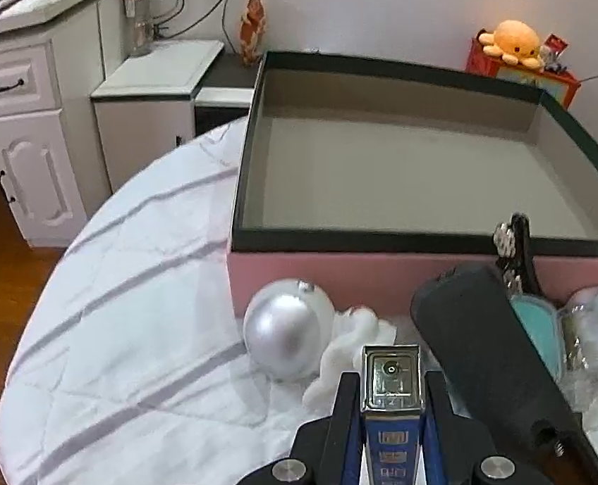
Find the distance between the point at 233,305 and the stiff blue lighter at 392,431. (in meters) ~0.144 m.
Compute the depth of the point at 429,257 in camera coordinates. (in meters) ~0.207 m.
Okay, the stiff blue lighter at 392,431 versus the point at 544,15: which one's closer to the camera? The stiff blue lighter at 392,431.
If I'm looking through this camera, how far away is the point at 350,288 in meters? ~0.220 m.
For the log: distance between the point at 544,15 and the point at 563,35 in meters? ~0.114 m.
camera to the point at 128,172 distance pls
(in meters) ~1.243 m.
Please report the distance between the lens and the point at 364,52. (in meters) ~1.334 m.
